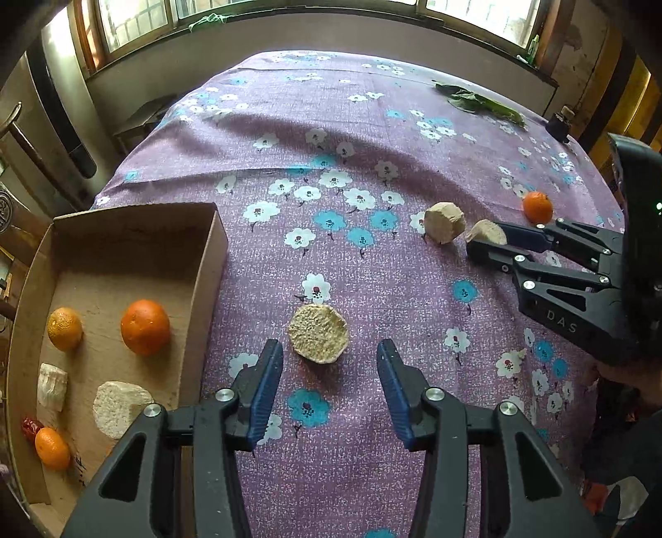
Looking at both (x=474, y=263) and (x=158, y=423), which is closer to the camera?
(x=158, y=423)

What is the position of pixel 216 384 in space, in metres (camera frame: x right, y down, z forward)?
(-0.067, 0.062, 0.129)

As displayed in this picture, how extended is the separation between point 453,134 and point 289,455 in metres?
0.368

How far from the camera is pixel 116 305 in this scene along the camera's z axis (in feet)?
0.445

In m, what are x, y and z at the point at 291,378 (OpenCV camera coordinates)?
(-0.022, 0.056, 0.136)

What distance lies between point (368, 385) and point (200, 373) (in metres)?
0.095

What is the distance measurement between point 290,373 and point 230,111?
294 millimetres

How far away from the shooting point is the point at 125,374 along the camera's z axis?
0.382 ft

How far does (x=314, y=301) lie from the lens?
157 millimetres

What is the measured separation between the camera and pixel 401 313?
0.156 m

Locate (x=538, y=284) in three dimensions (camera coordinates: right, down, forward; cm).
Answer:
(11.4, 0.3, 10.6)

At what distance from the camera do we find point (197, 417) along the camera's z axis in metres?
0.062

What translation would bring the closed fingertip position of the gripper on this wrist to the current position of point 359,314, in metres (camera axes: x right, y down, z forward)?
(0.018, -0.013, 0.023)

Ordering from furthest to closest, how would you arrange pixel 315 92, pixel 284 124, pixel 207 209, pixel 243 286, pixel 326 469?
pixel 315 92 > pixel 284 124 > pixel 243 286 > pixel 207 209 > pixel 326 469

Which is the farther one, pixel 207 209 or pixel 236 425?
pixel 207 209

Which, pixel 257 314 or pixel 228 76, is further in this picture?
pixel 228 76

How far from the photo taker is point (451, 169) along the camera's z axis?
0.736ft

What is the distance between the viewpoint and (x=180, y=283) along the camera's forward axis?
149 millimetres

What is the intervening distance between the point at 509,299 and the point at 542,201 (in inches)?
4.72

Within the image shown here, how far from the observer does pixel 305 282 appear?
162 mm

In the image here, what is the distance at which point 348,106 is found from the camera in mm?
276

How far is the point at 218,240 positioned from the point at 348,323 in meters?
0.094

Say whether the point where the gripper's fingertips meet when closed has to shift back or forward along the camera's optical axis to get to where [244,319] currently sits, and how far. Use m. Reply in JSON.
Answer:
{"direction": "forward", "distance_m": 0.019}

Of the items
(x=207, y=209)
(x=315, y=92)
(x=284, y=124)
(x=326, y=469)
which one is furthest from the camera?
(x=315, y=92)

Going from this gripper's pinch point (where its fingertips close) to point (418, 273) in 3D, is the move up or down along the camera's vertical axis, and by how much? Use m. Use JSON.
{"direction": "up", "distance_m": 0.039}

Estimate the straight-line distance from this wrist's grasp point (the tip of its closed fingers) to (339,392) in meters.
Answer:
0.030

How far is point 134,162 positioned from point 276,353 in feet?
0.964
